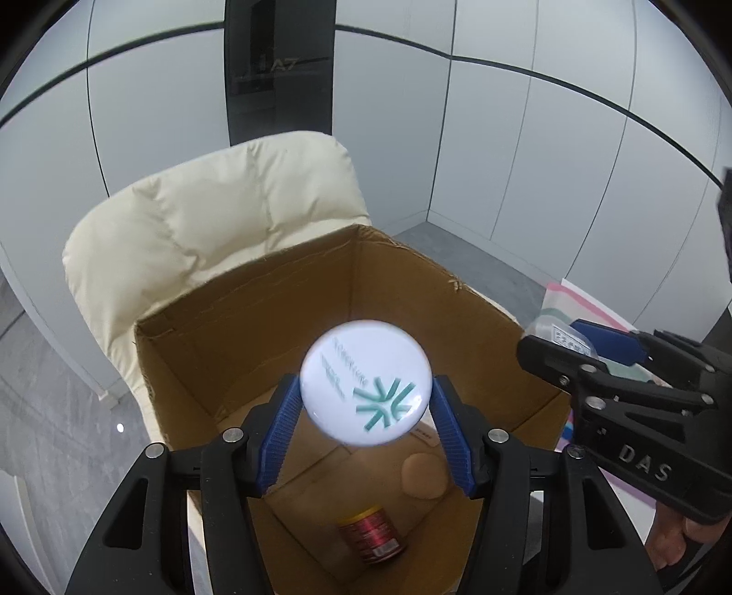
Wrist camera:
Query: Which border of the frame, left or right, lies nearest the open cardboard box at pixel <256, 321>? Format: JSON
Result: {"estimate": "left"}
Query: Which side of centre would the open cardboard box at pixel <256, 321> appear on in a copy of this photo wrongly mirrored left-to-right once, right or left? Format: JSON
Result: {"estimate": "right"}
